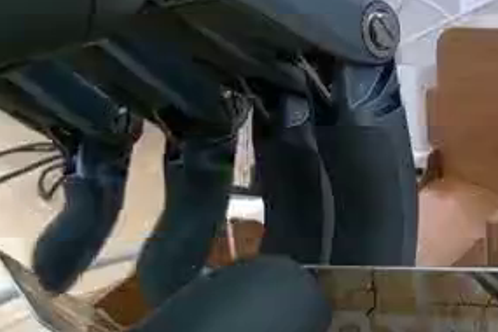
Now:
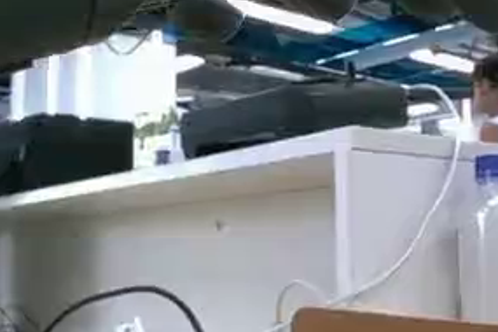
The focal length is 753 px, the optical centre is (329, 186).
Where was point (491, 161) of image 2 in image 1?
out of view
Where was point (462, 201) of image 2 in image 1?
out of view
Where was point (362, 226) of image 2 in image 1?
out of view
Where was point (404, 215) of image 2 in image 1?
out of view
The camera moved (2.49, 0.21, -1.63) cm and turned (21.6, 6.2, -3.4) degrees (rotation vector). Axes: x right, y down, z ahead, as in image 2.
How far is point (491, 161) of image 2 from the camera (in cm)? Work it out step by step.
In image 1: out of view, so can't triangulate
Depth by eye ≈ 54.0 cm
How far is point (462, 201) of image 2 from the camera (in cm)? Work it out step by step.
In image 1: out of view, so can't triangulate
Depth by eye ≈ 55.7 cm
